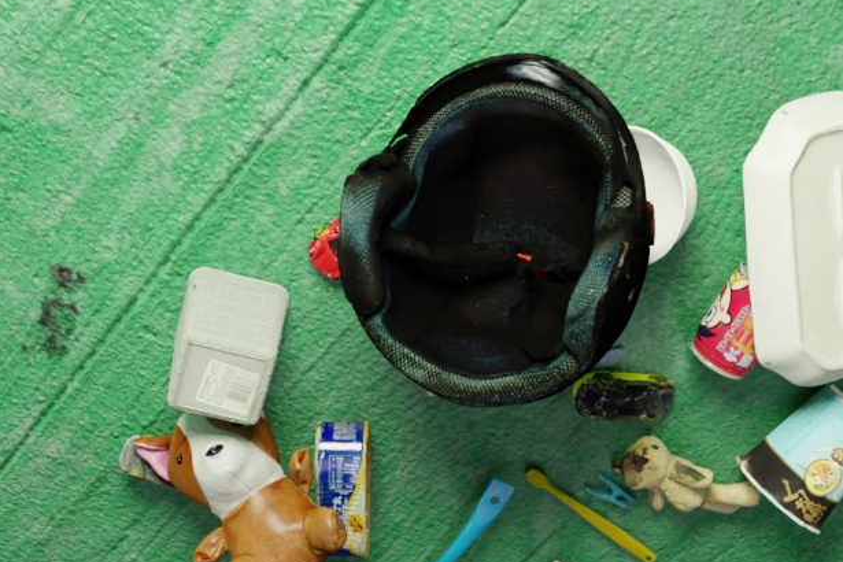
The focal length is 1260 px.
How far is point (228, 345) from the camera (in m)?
1.049
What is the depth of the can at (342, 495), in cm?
121.2
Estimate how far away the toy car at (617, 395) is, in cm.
121.6
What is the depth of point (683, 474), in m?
1.235
